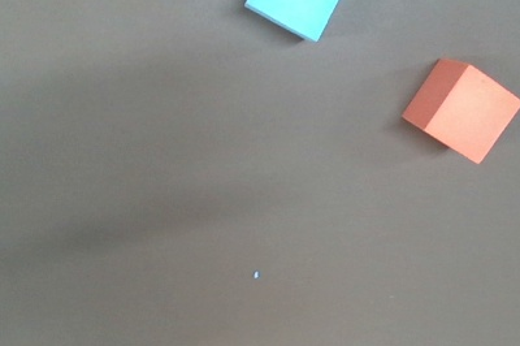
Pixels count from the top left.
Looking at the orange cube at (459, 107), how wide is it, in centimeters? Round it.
8 cm
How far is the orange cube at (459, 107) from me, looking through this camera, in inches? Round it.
16 in
